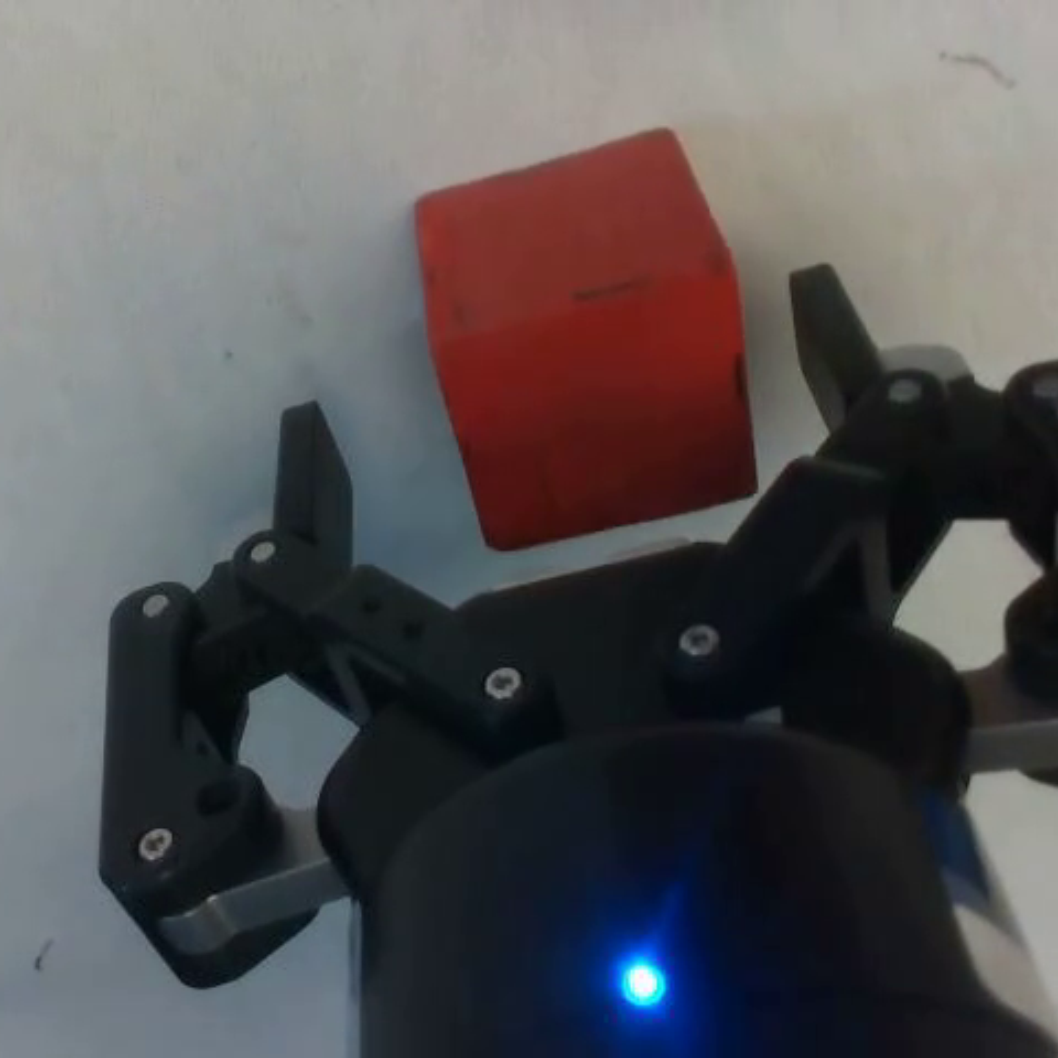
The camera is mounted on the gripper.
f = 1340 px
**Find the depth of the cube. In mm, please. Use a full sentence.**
The depth of the cube is 211 millimeters.

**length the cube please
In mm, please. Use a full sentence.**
The estimate for the length of the cube is 67 millimeters.

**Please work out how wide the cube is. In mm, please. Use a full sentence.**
The cube is roughly 48 millimeters across.

